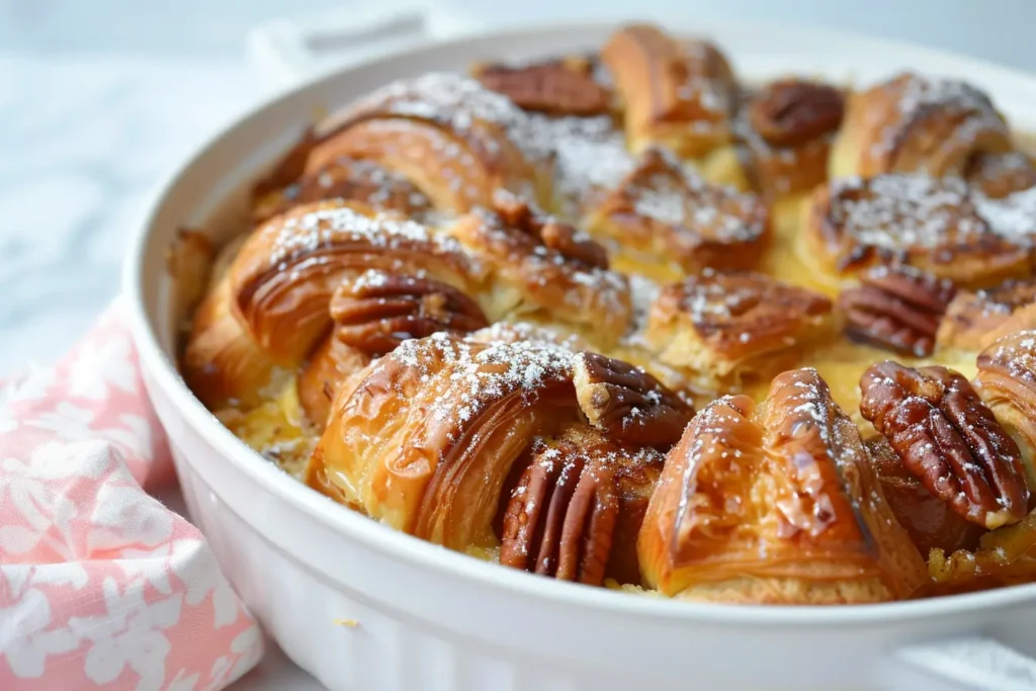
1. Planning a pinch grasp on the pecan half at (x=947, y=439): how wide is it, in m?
0.018 metres
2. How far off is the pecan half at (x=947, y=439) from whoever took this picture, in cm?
30.7 centimetres
